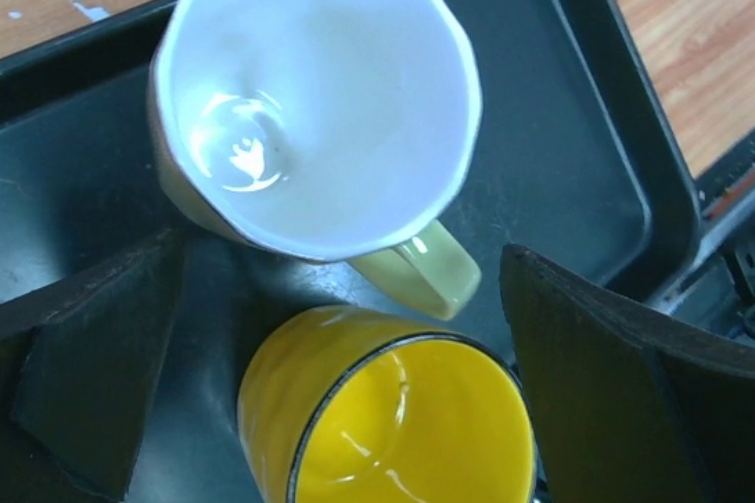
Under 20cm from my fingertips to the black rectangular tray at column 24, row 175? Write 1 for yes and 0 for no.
1
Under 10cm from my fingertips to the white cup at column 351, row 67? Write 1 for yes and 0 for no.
1
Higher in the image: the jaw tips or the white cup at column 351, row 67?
the white cup at column 351, row 67
